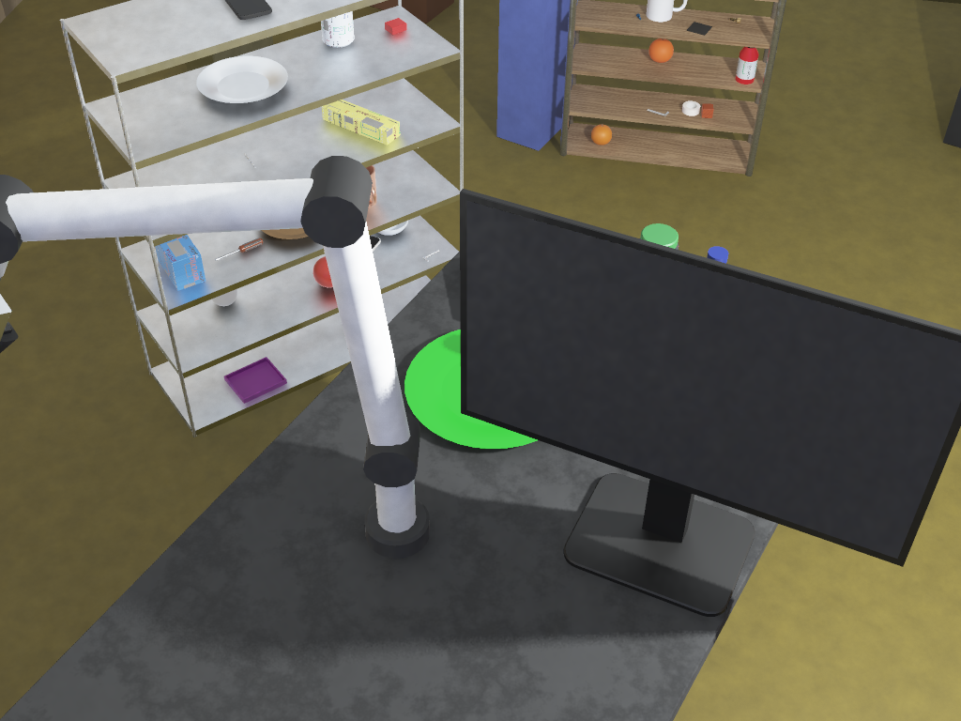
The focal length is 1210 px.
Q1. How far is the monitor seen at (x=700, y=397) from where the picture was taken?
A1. ~139 cm

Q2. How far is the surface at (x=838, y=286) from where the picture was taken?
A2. ~327 cm

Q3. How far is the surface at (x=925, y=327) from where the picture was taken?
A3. ~120 cm

